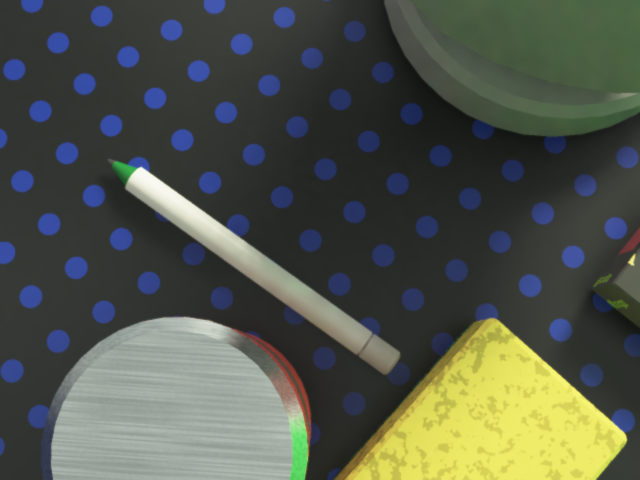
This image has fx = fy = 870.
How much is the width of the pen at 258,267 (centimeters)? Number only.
1.1
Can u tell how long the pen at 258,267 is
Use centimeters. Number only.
14.2
